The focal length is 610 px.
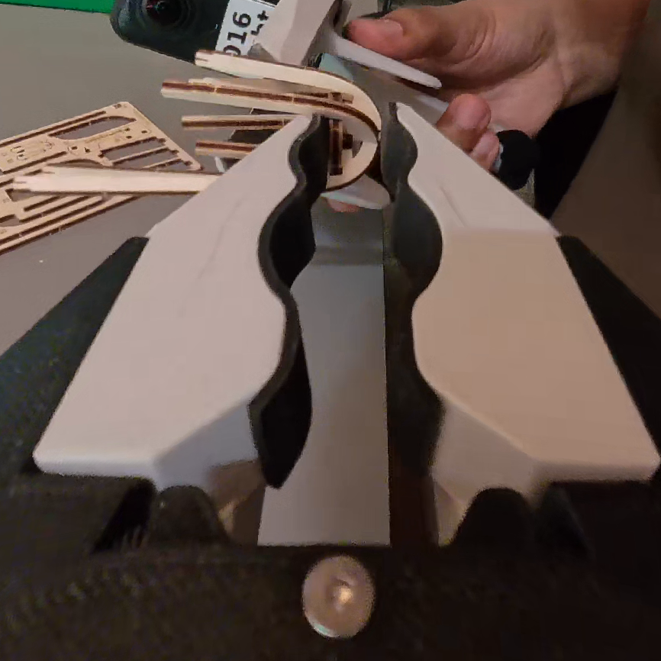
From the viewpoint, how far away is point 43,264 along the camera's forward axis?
0.957 feet

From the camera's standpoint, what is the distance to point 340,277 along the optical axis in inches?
11.82

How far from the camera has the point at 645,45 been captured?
229 millimetres

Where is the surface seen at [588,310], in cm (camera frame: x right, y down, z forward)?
(3.5, -0.4, 8.3)

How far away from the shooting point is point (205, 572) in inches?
2.31

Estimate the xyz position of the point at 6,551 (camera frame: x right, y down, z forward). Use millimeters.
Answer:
(-30, 19, 64)

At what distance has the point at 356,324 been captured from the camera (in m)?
0.283

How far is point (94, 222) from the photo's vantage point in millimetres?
311

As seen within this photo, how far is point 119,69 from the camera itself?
40.8cm

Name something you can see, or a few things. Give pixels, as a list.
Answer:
- wooden model [291, 107]

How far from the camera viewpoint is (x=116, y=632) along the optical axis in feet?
0.184
